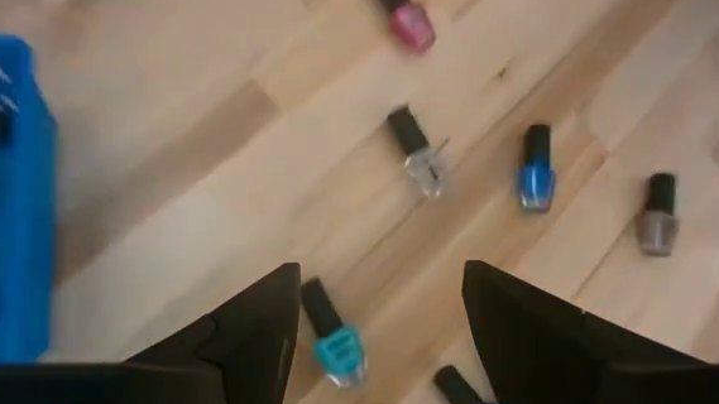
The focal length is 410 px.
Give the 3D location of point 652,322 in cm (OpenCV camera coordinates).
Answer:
(21.0, 8.7, 29.4)

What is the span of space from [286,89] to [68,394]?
0.241 metres

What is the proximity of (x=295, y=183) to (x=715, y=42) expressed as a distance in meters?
0.399

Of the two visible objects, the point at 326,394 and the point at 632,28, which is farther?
the point at 632,28

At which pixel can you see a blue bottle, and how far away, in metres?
(535, 169), 0.276 metres

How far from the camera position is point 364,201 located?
0.842ft

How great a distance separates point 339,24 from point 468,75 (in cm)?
9.8

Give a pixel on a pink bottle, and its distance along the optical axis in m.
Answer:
[403, 14], 0.276 m

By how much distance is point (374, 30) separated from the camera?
282mm

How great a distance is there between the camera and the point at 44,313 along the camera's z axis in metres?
0.191

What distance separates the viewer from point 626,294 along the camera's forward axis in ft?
0.962

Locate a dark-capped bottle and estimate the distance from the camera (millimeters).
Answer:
[468,398], 238 millimeters

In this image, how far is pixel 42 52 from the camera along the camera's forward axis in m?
0.224

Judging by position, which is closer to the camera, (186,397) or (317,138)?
(186,397)

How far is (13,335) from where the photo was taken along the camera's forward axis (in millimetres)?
154

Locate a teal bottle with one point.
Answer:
[336, 344]

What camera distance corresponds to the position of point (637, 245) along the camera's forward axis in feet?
0.999

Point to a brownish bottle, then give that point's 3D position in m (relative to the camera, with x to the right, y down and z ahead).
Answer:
[658, 216], at (0.217, 0.011, 0.299)

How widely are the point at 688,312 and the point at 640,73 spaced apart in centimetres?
19.1

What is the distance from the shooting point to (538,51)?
316 millimetres

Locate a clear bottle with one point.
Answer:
[417, 154]

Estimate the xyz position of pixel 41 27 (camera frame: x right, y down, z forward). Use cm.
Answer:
(-18.1, -9.9, 22.7)

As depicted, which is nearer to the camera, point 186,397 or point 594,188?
point 186,397
